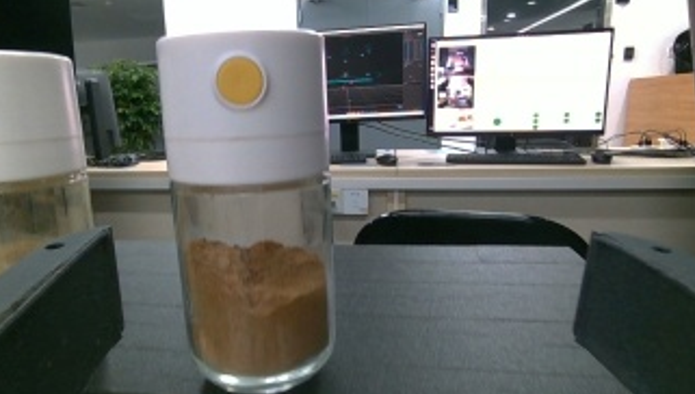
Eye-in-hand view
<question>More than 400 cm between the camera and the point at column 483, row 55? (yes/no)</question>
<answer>No.</answer>
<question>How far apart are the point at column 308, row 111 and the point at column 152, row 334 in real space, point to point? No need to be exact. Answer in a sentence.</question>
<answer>I get 14 cm.</answer>
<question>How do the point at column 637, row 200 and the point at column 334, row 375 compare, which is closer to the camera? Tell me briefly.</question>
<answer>The point at column 334, row 375.</answer>
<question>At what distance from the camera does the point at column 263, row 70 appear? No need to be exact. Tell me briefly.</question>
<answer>Roughly 14 cm from the viewpoint.</answer>
